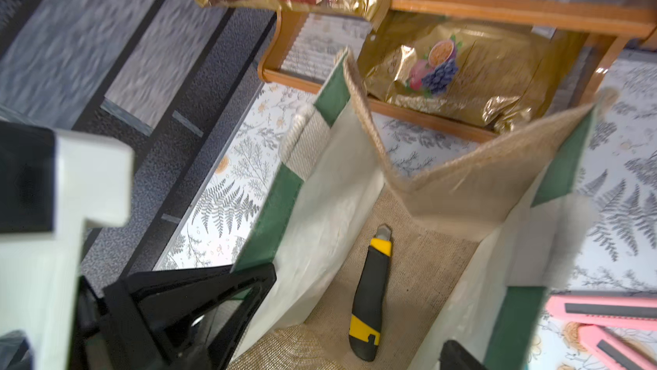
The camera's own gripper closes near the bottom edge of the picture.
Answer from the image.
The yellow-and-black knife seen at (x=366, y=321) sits 250 millimeters from the gripper's fingertips.
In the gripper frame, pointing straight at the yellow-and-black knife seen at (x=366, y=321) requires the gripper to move down.
